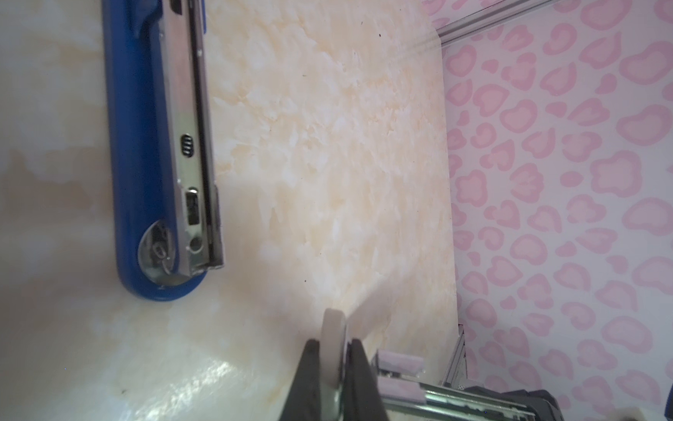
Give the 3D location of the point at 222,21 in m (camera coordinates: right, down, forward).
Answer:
(-0.066, -0.102, 0.146)

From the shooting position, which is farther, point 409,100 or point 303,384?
point 409,100

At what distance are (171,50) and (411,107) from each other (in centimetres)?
39.3

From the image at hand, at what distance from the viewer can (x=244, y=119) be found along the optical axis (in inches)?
6.14

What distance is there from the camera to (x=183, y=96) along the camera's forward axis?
10.2cm

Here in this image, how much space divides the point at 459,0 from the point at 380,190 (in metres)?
0.540

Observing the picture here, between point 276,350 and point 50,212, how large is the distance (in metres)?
0.133

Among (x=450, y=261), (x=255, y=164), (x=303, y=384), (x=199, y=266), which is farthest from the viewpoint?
(x=450, y=261)

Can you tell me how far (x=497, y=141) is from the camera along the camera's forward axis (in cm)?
65.0

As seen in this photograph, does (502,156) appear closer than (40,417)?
No

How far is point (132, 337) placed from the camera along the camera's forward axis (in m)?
0.106

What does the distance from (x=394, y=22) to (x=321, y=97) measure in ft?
0.829

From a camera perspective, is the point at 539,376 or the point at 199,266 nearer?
the point at 199,266

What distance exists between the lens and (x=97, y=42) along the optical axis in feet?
0.326

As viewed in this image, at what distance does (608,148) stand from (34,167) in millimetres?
818

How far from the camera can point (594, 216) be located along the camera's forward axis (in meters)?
0.567

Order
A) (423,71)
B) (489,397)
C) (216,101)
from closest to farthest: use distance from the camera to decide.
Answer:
(216,101) → (489,397) → (423,71)

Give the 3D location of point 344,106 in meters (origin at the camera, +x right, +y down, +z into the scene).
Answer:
(0.008, -0.096, 0.253)

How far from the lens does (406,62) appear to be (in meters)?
0.415

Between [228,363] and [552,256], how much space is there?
73.2 cm

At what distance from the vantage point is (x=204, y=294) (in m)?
0.131

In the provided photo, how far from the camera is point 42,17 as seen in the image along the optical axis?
0.087 m

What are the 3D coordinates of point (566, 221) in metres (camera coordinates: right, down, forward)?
(0.517, 0.023, 0.592)
